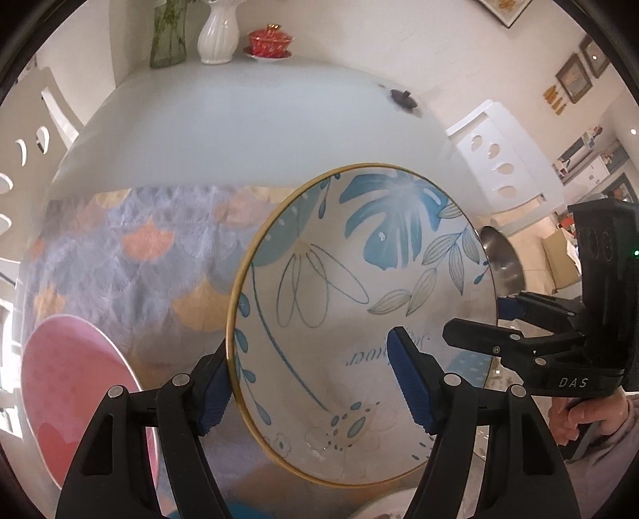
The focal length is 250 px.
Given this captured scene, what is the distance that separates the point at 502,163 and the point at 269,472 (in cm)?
71.2

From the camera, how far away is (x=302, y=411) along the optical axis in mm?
118

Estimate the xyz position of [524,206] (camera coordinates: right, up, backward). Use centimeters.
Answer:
(46.8, 13.6, -39.5)

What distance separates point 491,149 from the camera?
46.0 cm

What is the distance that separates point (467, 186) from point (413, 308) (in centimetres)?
39.8

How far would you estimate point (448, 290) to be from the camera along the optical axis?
17.2cm

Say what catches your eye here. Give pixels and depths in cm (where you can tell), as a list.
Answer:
- counter [240, 120]: 29.9 cm
- pink plate [76, 395]
- bowl [360, 304]: 15.0 cm

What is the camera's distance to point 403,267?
6.41 inches

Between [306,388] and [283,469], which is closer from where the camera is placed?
[306,388]

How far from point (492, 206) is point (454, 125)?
0.916 feet

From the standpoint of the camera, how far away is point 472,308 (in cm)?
17.3

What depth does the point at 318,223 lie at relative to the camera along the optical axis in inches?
5.18

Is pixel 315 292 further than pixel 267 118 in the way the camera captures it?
No

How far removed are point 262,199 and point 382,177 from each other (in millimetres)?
147

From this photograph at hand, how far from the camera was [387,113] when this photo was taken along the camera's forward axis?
1.430 ft

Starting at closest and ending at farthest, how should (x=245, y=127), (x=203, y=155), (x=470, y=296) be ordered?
1. (x=470, y=296)
2. (x=203, y=155)
3. (x=245, y=127)

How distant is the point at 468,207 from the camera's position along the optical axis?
383 mm

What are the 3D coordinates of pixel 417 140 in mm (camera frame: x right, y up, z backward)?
(205, 255, -422)
